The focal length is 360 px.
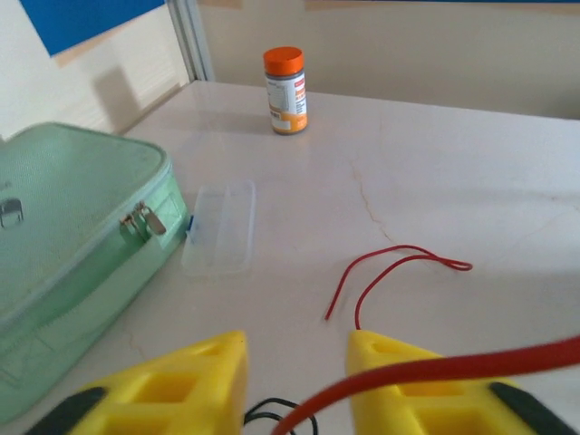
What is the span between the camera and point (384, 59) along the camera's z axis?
59.0 centimetres

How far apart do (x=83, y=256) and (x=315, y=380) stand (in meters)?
0.200

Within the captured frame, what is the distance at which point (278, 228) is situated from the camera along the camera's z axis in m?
0.384

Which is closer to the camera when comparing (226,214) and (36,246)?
(36,246)

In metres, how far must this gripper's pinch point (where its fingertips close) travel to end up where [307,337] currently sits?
0.210

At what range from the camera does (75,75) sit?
516 mm

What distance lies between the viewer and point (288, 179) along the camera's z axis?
444 mm

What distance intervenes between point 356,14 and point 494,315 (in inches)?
19.27

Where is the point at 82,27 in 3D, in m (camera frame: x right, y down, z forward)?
(-0.301, -0.274, 0.511)

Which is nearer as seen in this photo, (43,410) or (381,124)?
(43,410)

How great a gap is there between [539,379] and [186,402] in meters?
0.291

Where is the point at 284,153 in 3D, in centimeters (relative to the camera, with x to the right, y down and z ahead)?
(-0.9, -8.6, 48.6)

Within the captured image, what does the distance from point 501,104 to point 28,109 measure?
2.275ft

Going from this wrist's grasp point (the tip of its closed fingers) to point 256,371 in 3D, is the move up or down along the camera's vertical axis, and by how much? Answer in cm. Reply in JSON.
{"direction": "down", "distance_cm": 8.5}

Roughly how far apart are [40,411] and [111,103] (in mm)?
470

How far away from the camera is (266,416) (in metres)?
0.252

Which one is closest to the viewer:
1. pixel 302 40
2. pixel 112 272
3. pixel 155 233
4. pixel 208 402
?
pixel 208 402

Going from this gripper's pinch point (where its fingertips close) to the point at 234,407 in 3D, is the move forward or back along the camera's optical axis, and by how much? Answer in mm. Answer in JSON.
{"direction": "back", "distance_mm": 20}

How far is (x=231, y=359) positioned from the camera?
0.247 ft

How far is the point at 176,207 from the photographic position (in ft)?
1.173

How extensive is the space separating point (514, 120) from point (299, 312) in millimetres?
419

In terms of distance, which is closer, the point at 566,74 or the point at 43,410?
the point at 43,410

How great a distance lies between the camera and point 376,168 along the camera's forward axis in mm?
445

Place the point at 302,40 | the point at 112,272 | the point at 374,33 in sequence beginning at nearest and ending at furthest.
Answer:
the point at 112,272, the point at 374,33, the point at 302,40

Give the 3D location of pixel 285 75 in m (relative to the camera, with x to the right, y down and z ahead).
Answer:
(-0.007, -0.181, 0.455)

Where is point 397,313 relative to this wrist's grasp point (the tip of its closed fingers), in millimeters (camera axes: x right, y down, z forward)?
(89, 47, 208)

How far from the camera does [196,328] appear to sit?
12.13 inches
